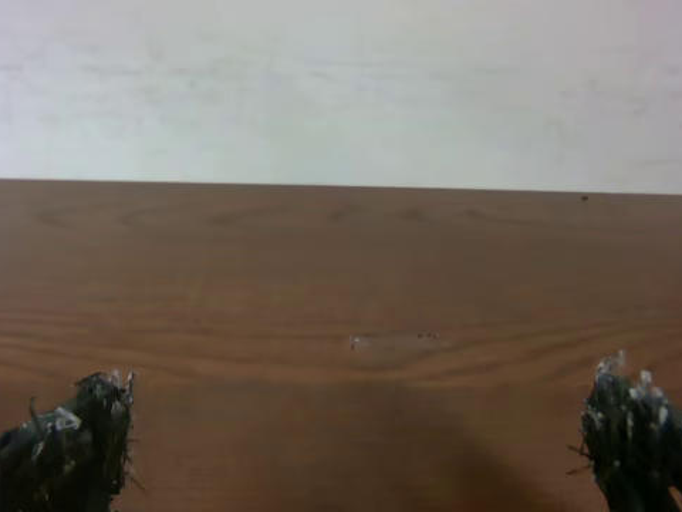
In the depth comparison of the point at x=529, y=27 and the point at x=291, y=268, the closer one is the point at x=291, y=268.
In the depth comparison of the point at x=594, y=312 and the point at x=56, y=145, the closer one is the point at x=594, y=312.
In the depth comparison of the point at x=422, y=452 and the point at x=67, y=196, the closer one is the point at x=422, y=452.
Looking through the camera, the point at x=405, y=290 is about 421 millimetres away.
Straight-line distance, the point at x=529, y=27 to the point at x=594, y=312: 332 millimetres.
